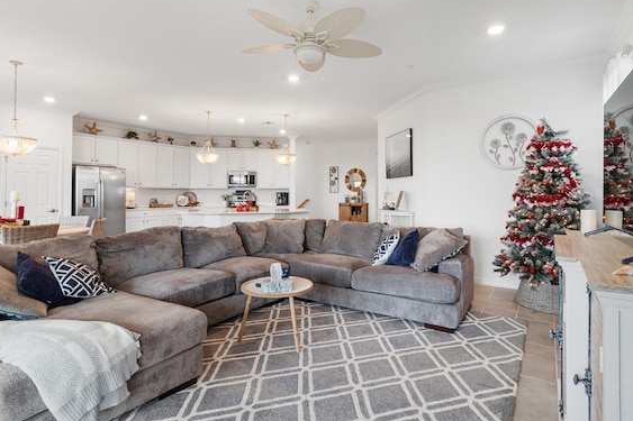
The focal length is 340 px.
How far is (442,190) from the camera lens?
4.68 meters

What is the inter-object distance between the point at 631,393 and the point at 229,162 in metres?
8.36

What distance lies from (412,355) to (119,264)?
252cm

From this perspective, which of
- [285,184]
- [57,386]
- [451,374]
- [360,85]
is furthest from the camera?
[285,184]

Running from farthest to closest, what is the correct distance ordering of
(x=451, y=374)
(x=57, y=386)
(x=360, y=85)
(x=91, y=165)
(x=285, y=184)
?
(x=285, y=184) → (x=91, y=165) → (x=360, y=85) → (x=451, y=374) → (x=57, y=386)

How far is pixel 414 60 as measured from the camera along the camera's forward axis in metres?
3.78

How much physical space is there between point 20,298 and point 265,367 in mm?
1532

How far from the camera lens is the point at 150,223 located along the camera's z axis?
7.29 metres

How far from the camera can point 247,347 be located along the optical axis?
8.74 feet

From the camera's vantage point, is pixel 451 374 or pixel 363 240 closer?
pixel 451 374

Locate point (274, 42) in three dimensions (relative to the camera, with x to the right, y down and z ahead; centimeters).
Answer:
(-42, -171, 340)

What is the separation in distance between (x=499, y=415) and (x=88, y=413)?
2077 mm

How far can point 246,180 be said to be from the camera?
28.0ft

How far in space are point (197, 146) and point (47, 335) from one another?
733 centimetres

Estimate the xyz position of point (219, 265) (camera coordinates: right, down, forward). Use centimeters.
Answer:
(-102, 58, 357)

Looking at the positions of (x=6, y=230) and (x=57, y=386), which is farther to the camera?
(x=6, y=230)

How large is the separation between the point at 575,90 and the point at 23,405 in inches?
208

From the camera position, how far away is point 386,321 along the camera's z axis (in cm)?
320

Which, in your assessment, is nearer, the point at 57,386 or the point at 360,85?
the point at 57,386

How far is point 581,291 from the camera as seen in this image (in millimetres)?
1391

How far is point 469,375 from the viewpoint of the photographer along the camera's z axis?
7.43ft

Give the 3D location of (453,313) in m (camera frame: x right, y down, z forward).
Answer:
(1.17, 0.88, 2.91)

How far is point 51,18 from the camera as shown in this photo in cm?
287
